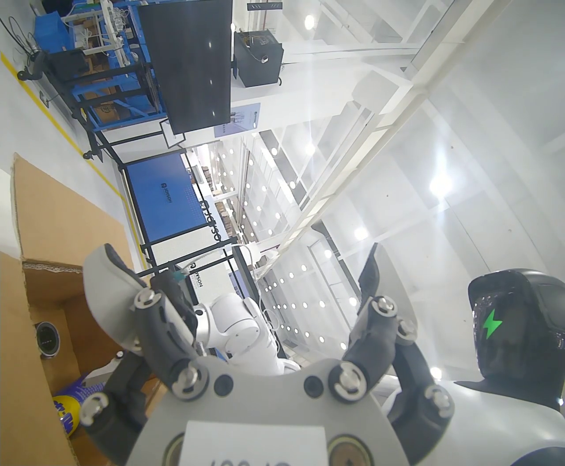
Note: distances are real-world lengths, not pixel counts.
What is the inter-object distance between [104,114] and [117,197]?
3.547 feet

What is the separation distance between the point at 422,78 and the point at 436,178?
189.7 centimetres

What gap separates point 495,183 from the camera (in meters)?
3.354

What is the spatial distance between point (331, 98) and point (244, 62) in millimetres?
1822

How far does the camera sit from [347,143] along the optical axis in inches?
184.97

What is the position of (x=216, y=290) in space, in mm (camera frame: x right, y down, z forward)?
(-785, 796, 3120)

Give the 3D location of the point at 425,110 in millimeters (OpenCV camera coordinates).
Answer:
(3143, -2557, 4045)

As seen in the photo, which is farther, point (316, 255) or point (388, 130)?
point (316, 255)

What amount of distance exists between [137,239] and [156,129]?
1.667 m

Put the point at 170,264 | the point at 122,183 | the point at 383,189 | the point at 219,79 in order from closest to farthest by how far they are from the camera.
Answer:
the point at 170,264 → the point at 219,79 → the point at 122,183 → the point at 383,189

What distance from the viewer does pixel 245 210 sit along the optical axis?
6368mm

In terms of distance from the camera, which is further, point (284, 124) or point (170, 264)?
point (284, 124)

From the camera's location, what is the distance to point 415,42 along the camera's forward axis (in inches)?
136.81

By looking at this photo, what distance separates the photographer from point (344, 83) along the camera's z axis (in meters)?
3.676

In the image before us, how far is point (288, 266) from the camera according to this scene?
22.837 ft

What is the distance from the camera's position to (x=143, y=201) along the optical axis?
333.5cm

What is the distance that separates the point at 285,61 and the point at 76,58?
276.1 centimetres

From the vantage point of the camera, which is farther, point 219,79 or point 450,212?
point 450,212

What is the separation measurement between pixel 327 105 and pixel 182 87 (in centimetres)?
290.8

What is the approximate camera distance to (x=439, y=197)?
412.3 cm

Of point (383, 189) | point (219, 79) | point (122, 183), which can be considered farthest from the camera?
point (383, 189)

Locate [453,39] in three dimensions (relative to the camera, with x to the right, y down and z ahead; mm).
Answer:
(3046, -3267, 3082)

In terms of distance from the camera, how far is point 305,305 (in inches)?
267.46
